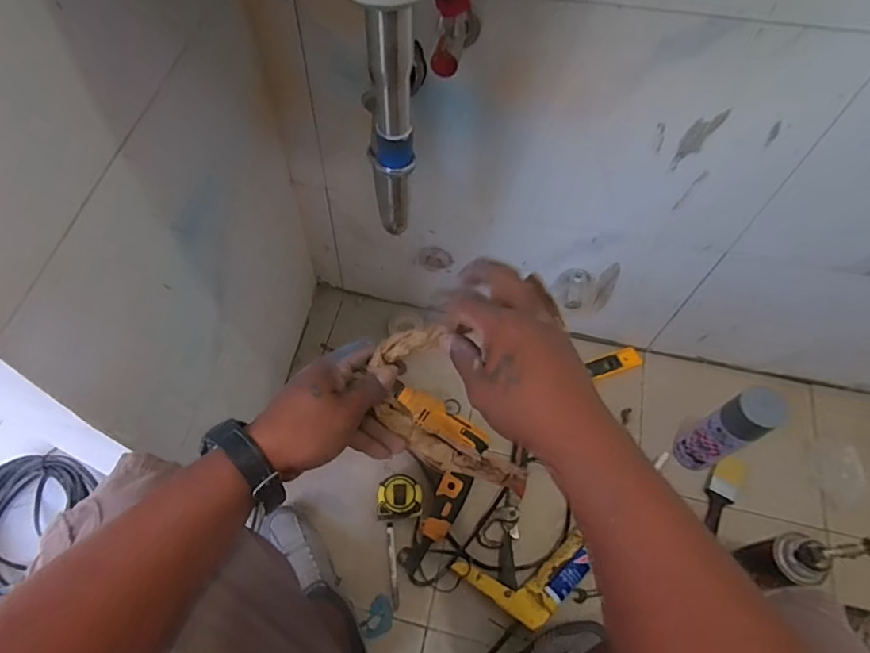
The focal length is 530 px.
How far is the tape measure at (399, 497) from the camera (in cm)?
85.8
